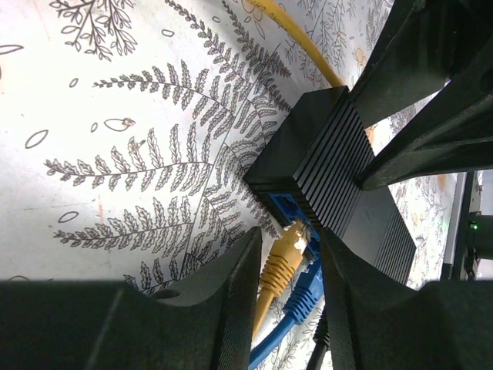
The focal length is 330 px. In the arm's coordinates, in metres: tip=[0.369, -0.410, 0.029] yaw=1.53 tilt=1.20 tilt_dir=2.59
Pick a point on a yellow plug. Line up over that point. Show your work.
Yellow plug: at (288, 247)
Spot straight below the gripper: (286, 230)
Offset right in the picture ≈ 0.000 m
Offset up in the picture ≈ -0.007 m
Picture right, in the arm's axes = (cos(yaw), sin(yaw)) = (cos(1.53), sin(1.53)) = (0.041, 0.999)
Picture up, in the arm's axes = (-sin(yaw), cos(yaw)) = (-0.999, 0.041)
Move = offset right × picture right + offset up × picture up = 0.000 × (0.041, 0.999) + (-0.007) × (-0.999, 0.041) = (0.007, 0.000) m
Target = tip + move = (0.369, -0.410) + (0.007, 0.000) = (0.376, -0.410) m
Length of the move = √(0.007² + 0.000²) = 0.007 m
Lined up before the move (within 0.02 m)? 0.007 < 0.02, so yes
